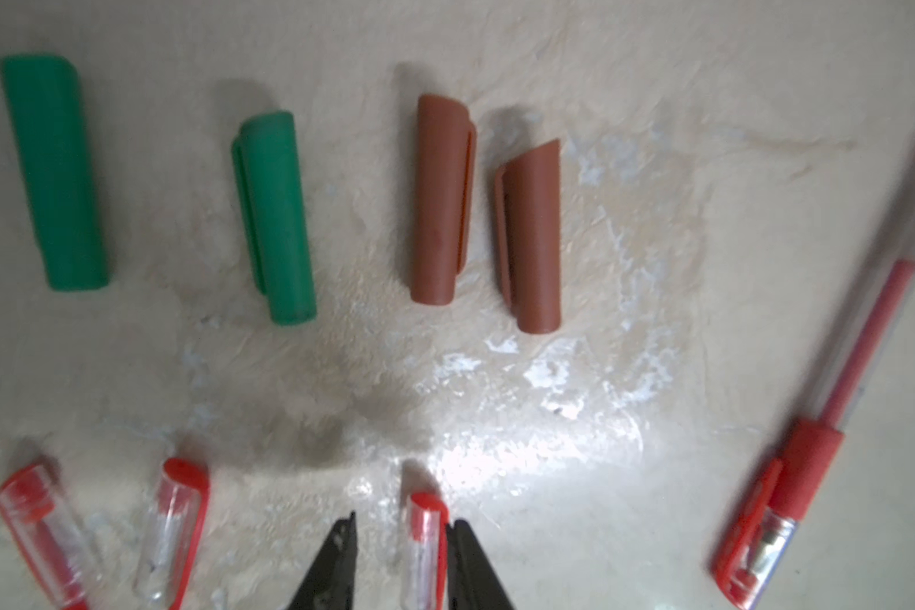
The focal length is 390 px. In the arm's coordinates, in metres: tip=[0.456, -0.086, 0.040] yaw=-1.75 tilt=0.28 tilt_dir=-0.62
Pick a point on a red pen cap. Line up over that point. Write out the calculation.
Red pen cap: at (178, 508)
Going straight down, the gripper lands at: (399, 501)
Offset right in the image ≈ -0.059 m
Offset up in the image ≈ 0.004 m
Image right, in the arm's axes = (cos(yaw), sin(yaw)) = (cos(-1.75), sin(-1.75)) = (-0.178, -0.984)
Image up, in the arm's axes = (-sin(yaw), cos(yaw)) = (0.984, -0.178)
Move = offset right × image right + offset up × image up = -0.059 × (-0.178, -0.984) + 0.004 × (0.984, -0.178) = (0.014, 0.057) m
Goal = tip + move = (0.456, -0.086) + (0.014, 0.057) = (0.470, -0.029) m
Length of the move = √(0.014² + 0.057²) = 0.059 m
Already lined up (within 0.02 m)? 0.059 ≥ 0.02, so no
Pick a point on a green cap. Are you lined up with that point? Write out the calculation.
Green cap: at (263, 149)
Going straight down, the gripper lands at: (399, 501)
Offset right in the image ≈ -0.028 m
Offset up in the image ≈ 0.085 m
Image right, in the arm's axes = (cos(yaw), sin(yaw)) = (cos(-1.75), sin(-1.75)) = (-0.178, -0.984)
Image up, in the arm's axes = (-sin(yaw), cos(yaw)) = (0.984, -0.178)
Move = offset right × image right + offset up × image up = -0.028 × (-0.178, -0.984) + 0.085 × (0.984, -0.178) = (0.089, 0.012) m
Goal = tip + move = (0.456, -0.086) + (0.089, 0.012) = (0.545, -0.074) m
Length of the move = √(0.089² + 0.012²) = 0.090 m
Lined up (within 0.02 m)? 0.090 ≥ 0.02, so no
